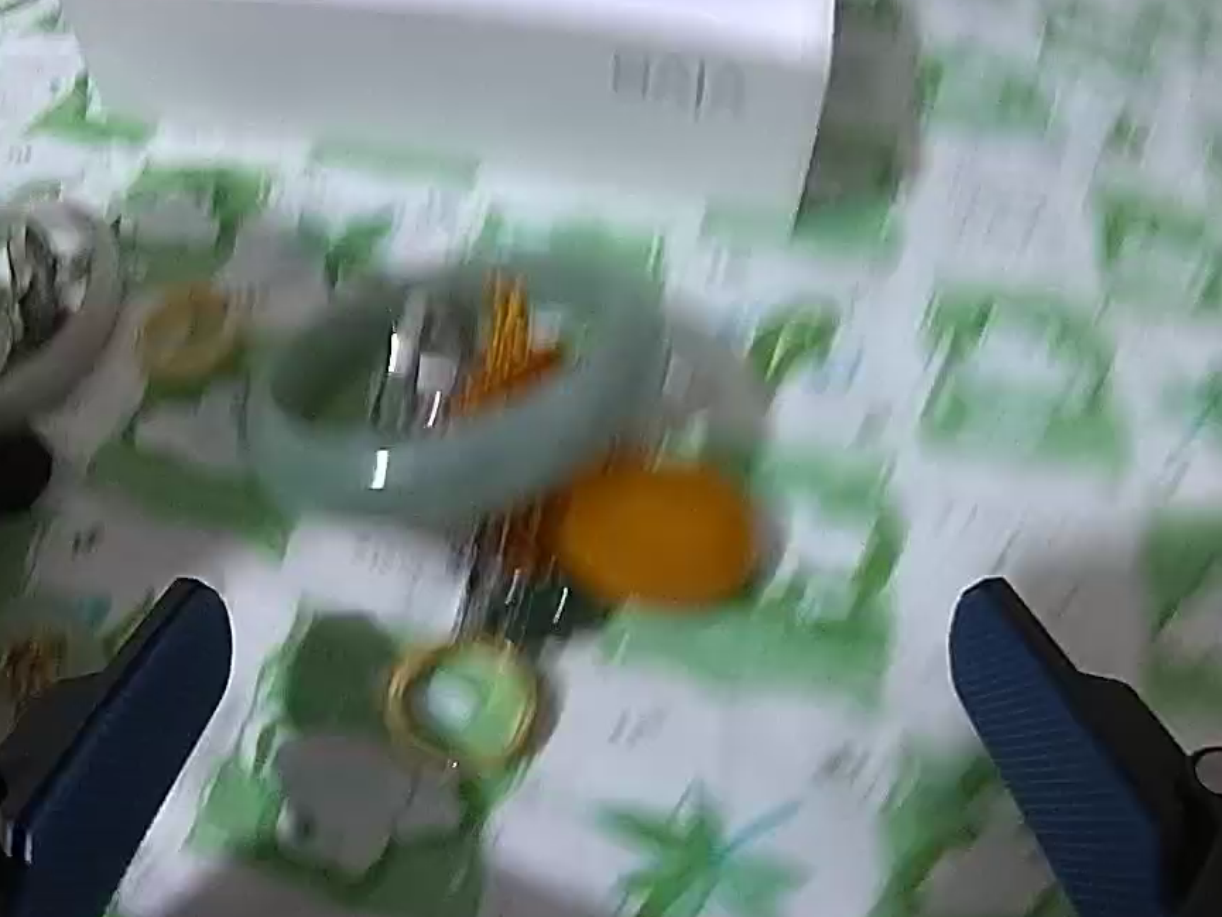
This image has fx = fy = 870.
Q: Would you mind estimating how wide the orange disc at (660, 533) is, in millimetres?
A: 23 millimeters
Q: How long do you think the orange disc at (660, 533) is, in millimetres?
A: 33 millimeters
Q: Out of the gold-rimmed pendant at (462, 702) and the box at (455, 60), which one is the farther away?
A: The box
